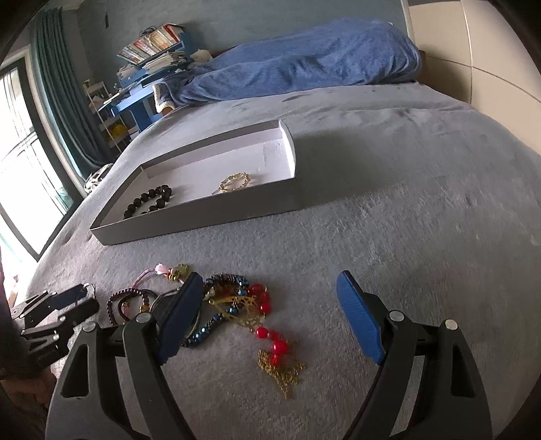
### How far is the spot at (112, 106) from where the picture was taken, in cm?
121 centimetres

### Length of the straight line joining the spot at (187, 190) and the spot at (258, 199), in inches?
6 inches

